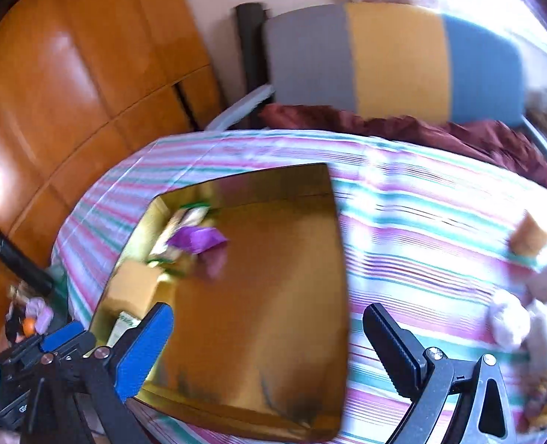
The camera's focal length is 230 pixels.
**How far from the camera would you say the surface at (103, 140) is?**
Approximately 71.6 cm

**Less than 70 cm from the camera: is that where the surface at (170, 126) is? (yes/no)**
No

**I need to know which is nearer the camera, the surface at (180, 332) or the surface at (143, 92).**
The surface at (180, 332)

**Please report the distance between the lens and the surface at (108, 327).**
Approximately 20.0 cm

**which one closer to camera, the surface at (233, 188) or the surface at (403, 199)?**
The surface at (403, 199)

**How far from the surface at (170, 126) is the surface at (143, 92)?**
Approximately 24.5 cm

